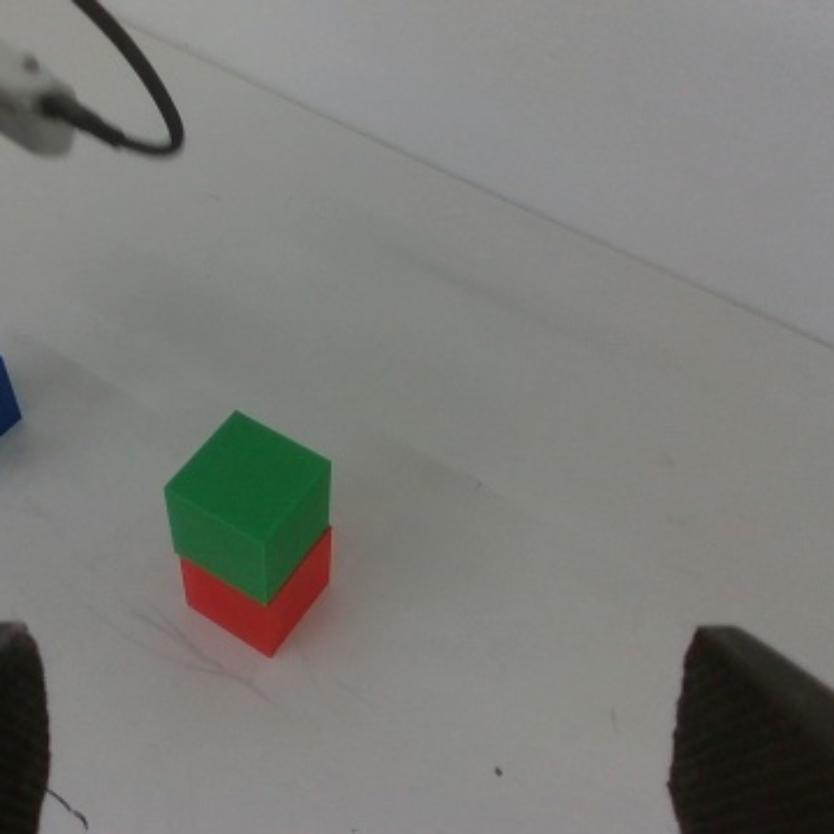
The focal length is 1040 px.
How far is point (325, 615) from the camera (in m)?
0.500
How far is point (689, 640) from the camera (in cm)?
49.8
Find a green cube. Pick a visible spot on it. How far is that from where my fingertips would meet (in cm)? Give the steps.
Where the fingertips would meet: pixel (359, 705), depth ≈ 11.9 cm
Green cube: pixel (251, 487), depth ≈ 42.5 cm
Forward = object depth - fingertip depth = 42.5 - 11.9 = 30.6 cm
Right of the fingertips ≈ -2.5 cm
Down from the fingertips ≈ -0.6 cm
Total distance = sqrt(forward^2 + right^2 + down^2) = sqrt(30.6^2 + (-2.5)^2 + (-0.6)^2) = 30.7 cm
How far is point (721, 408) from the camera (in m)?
0.592
